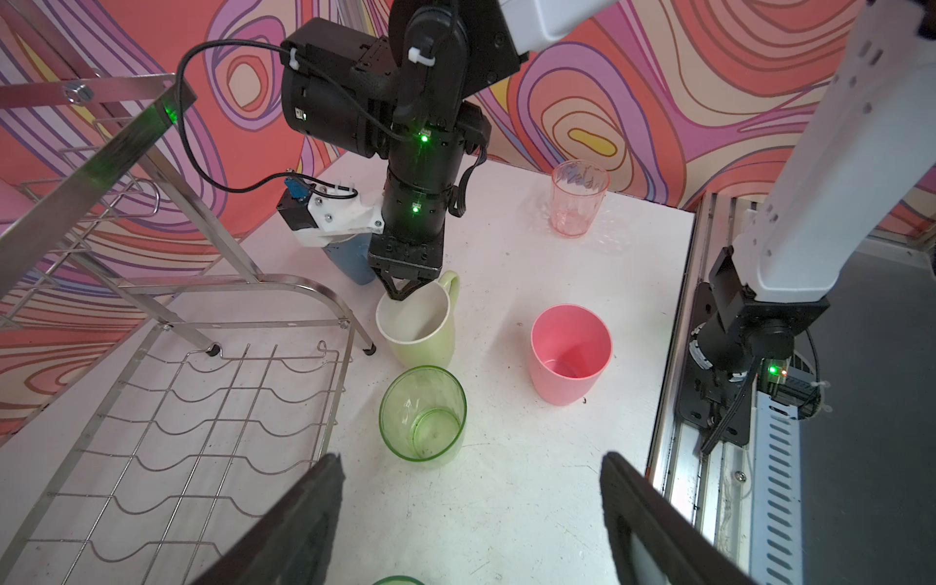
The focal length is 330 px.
> How far are the gripper fingertips from the pinkish cup at (x=570, y=338)?
A. 453 millimeters
B. 669 millimeters
C. 307 millimeters
D. 208 millimeters
C.
> Is the tool tip left of the pale green mug at (x=427, y=346)?
A. Yes
B. No
B.
> In this picture, how far from the camera is the pale green mug at (x=427, y=346)?
A. 338 millimeters
B. 210 millimeters
C. 130 millimeters
D. 81 millimeters
A.
